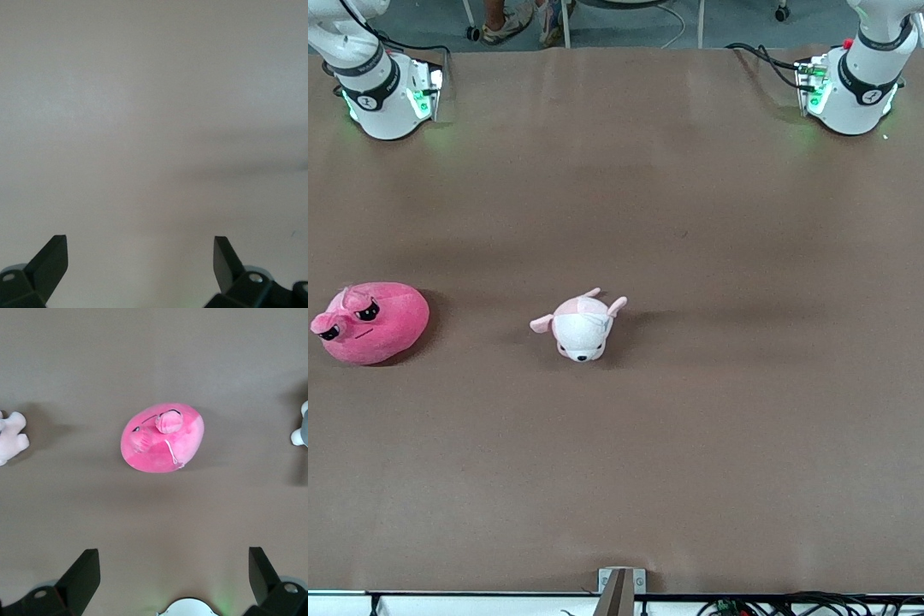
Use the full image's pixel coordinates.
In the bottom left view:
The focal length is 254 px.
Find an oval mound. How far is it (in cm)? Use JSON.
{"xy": [163, 438], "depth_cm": 48.4}
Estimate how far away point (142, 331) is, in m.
0.589
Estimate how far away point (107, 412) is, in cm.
62.7
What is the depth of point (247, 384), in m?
0.606
